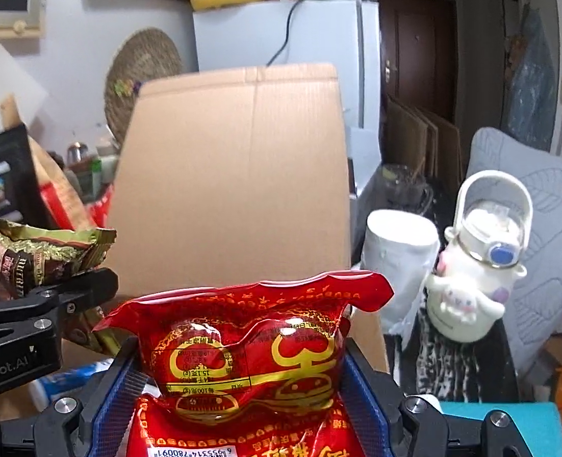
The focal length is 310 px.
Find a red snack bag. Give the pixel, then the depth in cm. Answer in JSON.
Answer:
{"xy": [248, 408], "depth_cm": 8.4}

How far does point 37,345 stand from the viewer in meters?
0.078

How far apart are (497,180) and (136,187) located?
0.379m

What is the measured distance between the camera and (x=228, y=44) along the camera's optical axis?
0.755 meters

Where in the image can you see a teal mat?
(542, 438)

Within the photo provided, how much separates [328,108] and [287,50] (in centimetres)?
56.9

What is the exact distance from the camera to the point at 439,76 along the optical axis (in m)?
2.941

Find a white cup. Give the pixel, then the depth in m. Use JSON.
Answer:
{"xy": [395, 255], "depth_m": 0.291}

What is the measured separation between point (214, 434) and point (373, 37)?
0.854 metres

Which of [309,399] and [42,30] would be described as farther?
[42,30]

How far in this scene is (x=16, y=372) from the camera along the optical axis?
0.068 metres

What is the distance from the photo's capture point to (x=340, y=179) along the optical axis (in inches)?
10.55

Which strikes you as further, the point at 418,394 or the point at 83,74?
the point at 83,74

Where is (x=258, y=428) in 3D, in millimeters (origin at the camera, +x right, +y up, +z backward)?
(-6, -65, -87)

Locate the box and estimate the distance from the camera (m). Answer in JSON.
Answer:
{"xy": [238, 174], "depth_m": 0.276}

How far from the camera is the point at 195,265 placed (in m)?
0.255

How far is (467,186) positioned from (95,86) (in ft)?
2.294

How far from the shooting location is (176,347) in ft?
0.266

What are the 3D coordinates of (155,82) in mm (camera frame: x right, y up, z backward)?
(-143, 177, -324)

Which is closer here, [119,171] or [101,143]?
[119,171]

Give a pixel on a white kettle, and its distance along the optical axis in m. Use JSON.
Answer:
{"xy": [477, 255], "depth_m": 0.273}

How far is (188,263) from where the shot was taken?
10.08 inches
